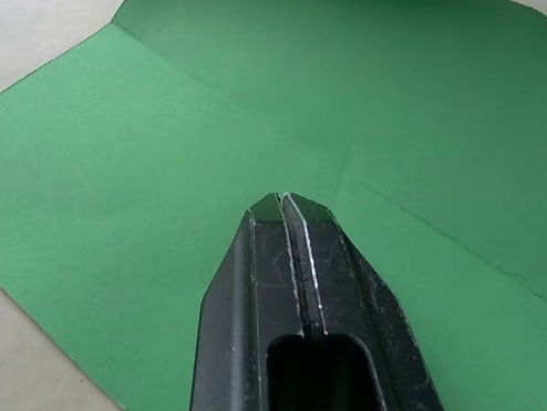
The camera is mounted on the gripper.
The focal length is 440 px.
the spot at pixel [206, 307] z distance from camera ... 7 centimeters
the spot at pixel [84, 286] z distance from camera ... 10 centimeters
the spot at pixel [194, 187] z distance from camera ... 11 centimeters
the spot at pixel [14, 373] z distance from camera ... 9 centimeters
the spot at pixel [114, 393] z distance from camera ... 9 centimeters
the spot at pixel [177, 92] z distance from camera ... 12 centimeters
